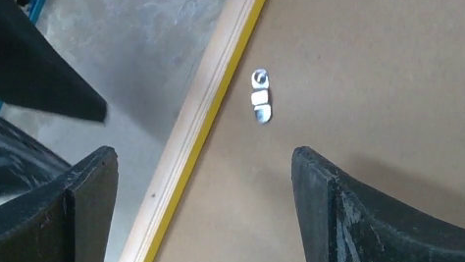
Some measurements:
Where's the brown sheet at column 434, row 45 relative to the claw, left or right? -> right
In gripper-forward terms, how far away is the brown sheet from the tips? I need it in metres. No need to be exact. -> about 0.04 m
